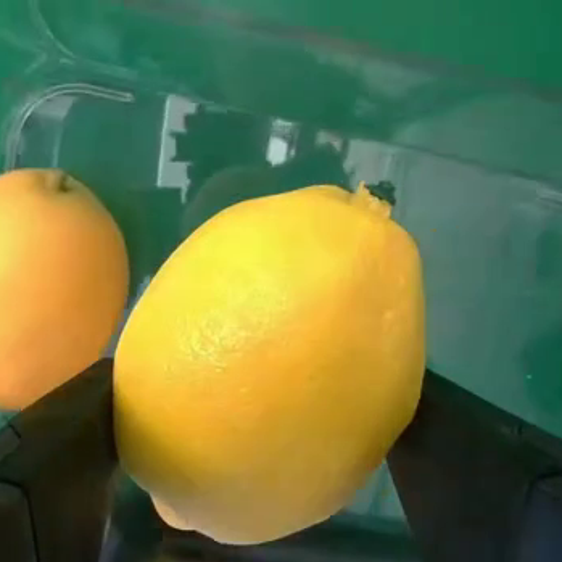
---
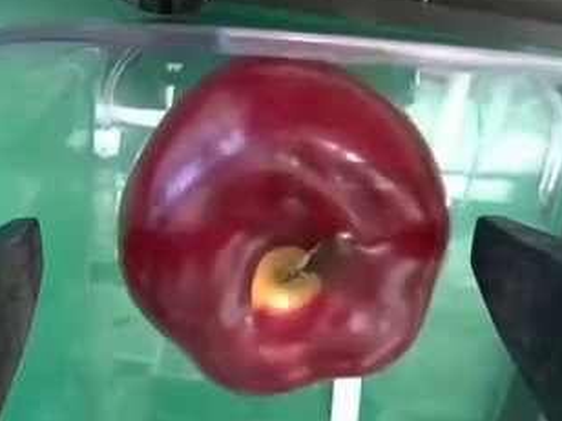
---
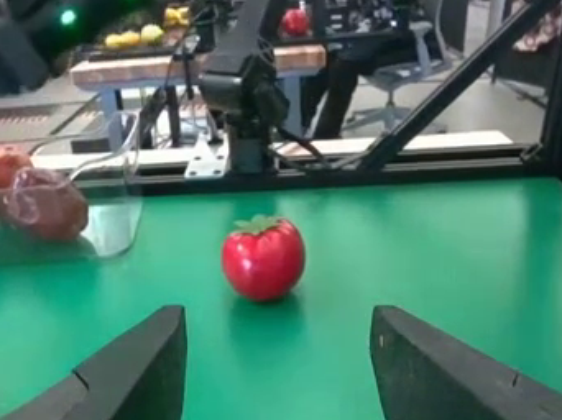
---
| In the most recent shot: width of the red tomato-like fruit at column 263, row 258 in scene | 6.5 cm |
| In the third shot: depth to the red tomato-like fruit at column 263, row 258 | 41.4 cm |
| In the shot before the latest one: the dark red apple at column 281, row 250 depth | 11.3 cm |
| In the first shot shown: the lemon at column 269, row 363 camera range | 7.5 cm |
